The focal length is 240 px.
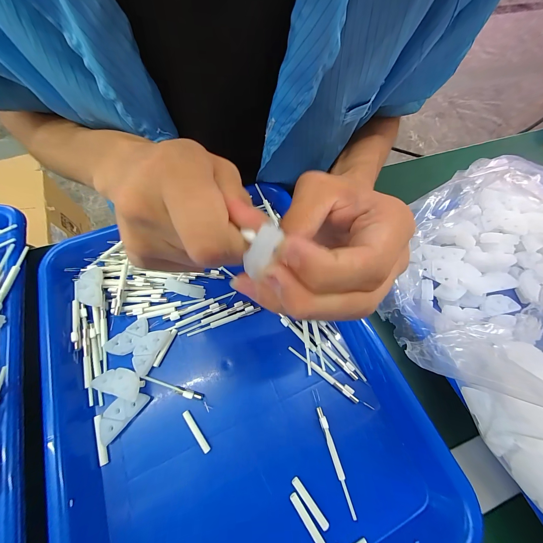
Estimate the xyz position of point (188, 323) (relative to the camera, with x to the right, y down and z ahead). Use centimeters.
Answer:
(-7.7, 4.8, 22.4)

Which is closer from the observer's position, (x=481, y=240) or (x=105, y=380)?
(x=105, y=380)

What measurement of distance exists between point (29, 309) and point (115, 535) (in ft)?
0.589

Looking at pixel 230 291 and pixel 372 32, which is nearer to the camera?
pixel 372 32

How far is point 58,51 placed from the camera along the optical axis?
14.7cm

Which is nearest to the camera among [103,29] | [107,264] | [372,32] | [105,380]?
[103,29]

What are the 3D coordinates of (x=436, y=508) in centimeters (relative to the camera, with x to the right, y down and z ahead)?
(10.9, 15.7, 16.1)

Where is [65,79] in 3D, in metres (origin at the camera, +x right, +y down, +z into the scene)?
(-0.130, -0.121, 0.153)

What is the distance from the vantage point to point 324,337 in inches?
8.75

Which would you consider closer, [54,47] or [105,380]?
[54,47]

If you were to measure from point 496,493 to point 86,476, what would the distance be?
30.4 cm

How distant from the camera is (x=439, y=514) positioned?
0.521 feet

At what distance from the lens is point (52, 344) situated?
193 mm

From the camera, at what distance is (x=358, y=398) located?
0.199m

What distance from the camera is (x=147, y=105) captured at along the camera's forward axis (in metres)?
0.173

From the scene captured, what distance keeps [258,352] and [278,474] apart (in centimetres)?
8.8

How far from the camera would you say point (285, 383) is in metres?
0.209

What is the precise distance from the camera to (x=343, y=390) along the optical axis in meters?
0.204

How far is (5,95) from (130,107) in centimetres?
13.4

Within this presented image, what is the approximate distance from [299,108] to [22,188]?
41.86 inches

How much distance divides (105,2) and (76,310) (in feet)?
0.710

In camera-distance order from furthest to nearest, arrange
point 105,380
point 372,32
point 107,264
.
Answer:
point 107,264, point 105,380, point 372,32

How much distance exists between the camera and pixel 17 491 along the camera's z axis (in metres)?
0.151
